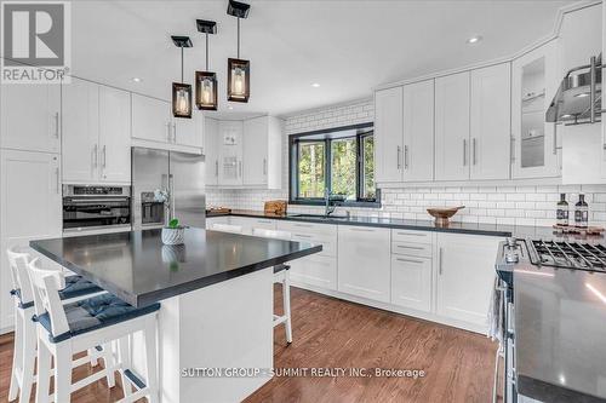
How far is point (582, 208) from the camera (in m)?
2.490
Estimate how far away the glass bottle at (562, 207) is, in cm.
259.4
